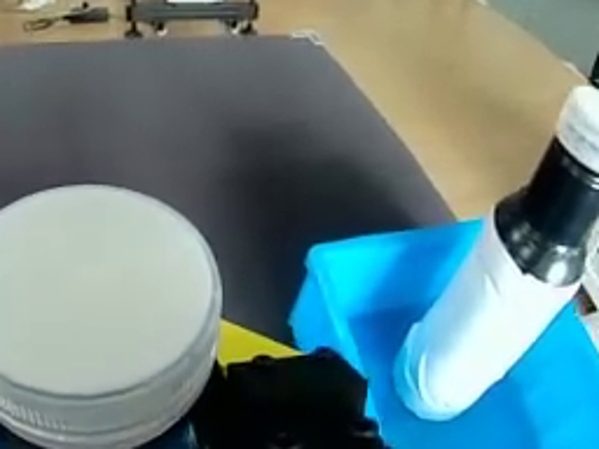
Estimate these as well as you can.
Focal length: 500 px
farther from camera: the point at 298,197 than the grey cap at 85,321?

yep

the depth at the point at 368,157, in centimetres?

Around 48.2cm.

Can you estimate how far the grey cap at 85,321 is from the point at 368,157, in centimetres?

About 44.1cm apart.

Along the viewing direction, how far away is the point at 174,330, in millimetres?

The depth is 62mm.

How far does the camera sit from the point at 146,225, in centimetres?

Roughly 7.1cm.

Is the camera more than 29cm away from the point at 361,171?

yep

